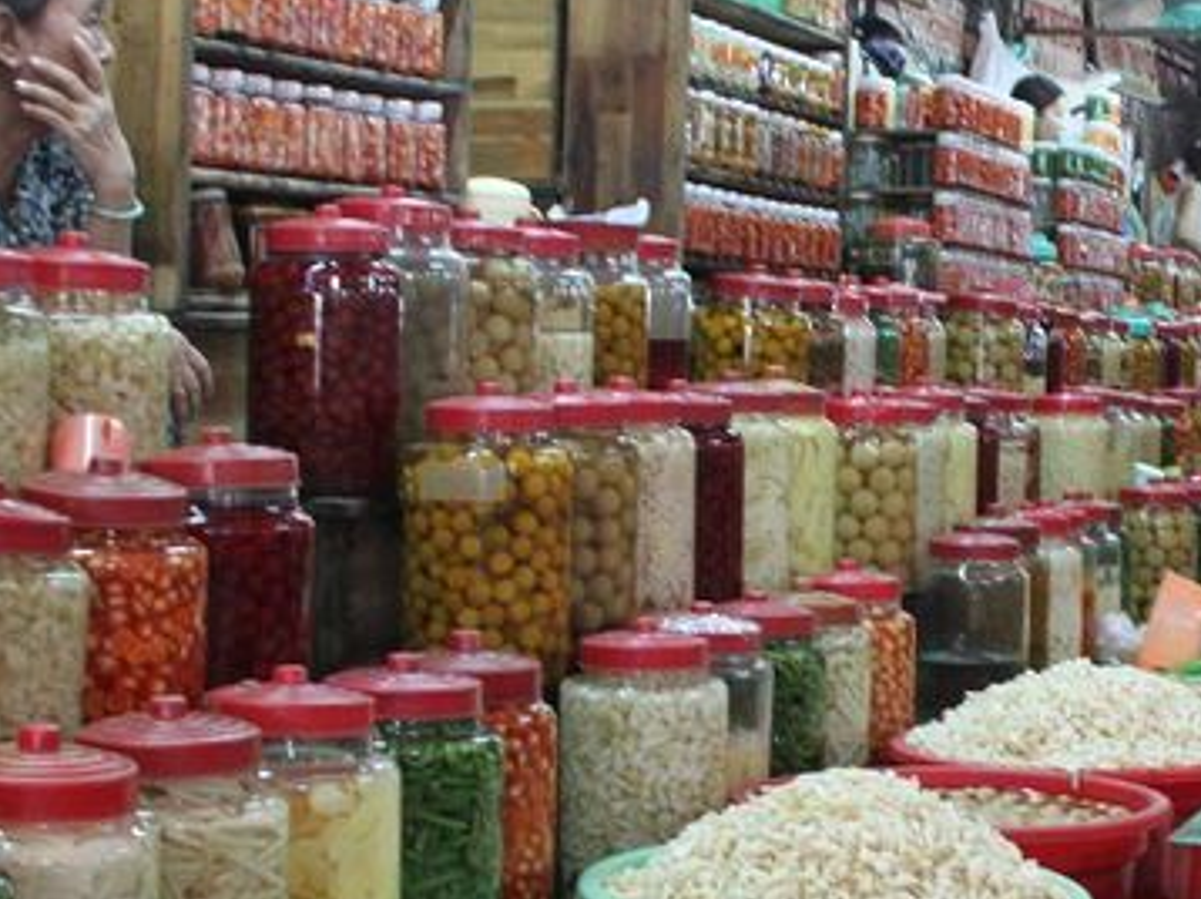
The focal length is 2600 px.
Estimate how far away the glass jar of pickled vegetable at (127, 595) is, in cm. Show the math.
Opposite edges: (86, 472), (147, 708)
Actual size ~ 21.7 cm
Apparent size = sqrt((147 - 86)**2 + (708 - 472)**2) = 244 px
Distance from the camera = focal length * actual size / apparent size = 2600 * 21.7 / 244 = 231.2 cm
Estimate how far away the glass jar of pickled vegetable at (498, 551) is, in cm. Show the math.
Opposite edges: (488, 393), (488, 646)
Actual size ~ 28.8 cm
Apparent size = 646 - 393 = 253 px
Distance from the camera = focal length * actual size / apparent size = 2600 * 28.8 / 253 = 296.0 cm
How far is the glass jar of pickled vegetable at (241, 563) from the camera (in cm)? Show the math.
Opposite edges: (208, 440), (271, 674)
Actual size ~ 23.9 cm
Apparent size = sqrt((271 - 208)**2 + (674 - 440)**2) = 242 px
Distance from the camera = focal length * actual size / apparent size = 2600 * 23.9 / 242 = 256.8 cm
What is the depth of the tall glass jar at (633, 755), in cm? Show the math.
Opposite edges: (705, 639), (569, 887)
Actual size ~ 31.7 cm
Apparent size = sqrt((705 - 569)**2 + (887 - 639)**2) = 283 px
Distance from the camera = focal length * actual size / apparent size = 2600 * 31.7 / 283 = 291.2 cm
